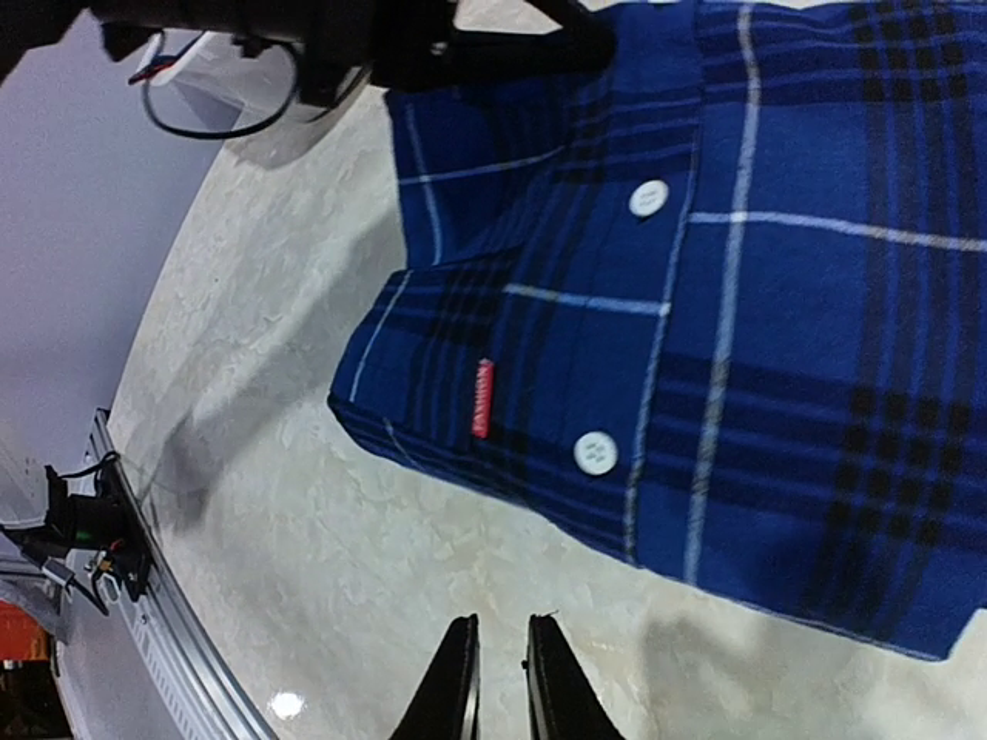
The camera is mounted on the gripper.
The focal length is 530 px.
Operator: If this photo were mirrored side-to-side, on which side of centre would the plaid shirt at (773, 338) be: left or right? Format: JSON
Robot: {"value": "left"}
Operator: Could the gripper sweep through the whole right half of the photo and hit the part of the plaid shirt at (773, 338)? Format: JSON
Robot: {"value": "yes"}
